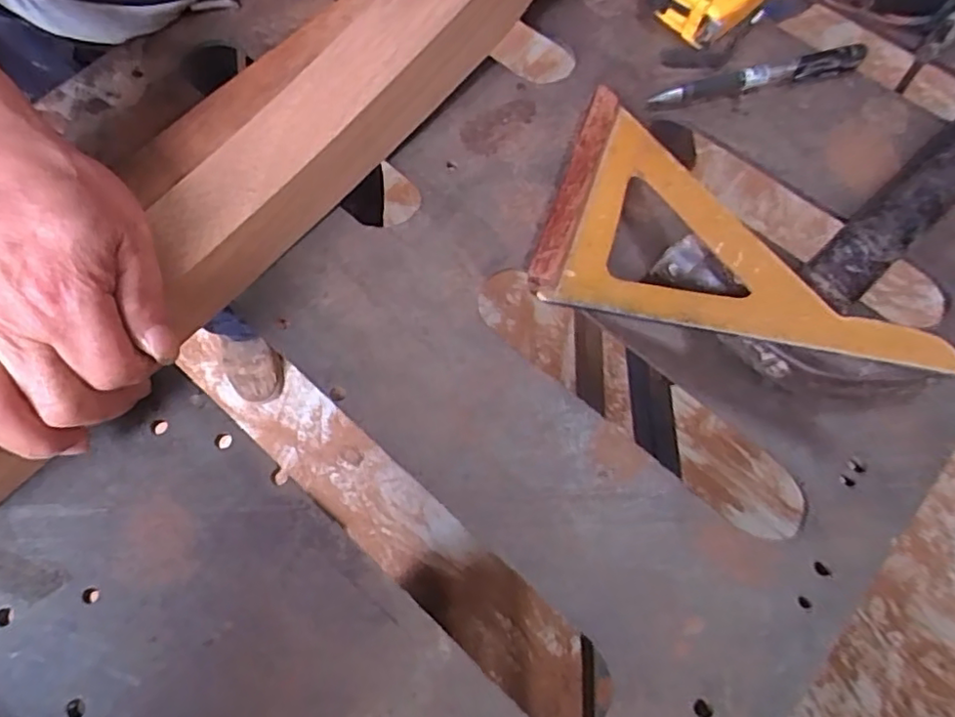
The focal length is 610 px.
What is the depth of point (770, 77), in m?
0.388
